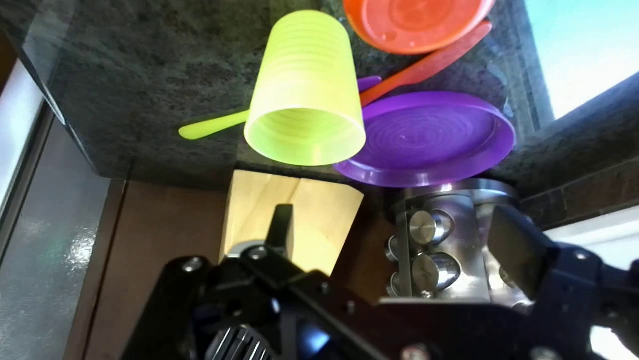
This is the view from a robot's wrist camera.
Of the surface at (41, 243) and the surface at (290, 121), the surface at (41, 243) is higher.
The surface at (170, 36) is 0 cm above the counter.
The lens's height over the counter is 20 cm.
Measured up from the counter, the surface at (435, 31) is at 9 cm.
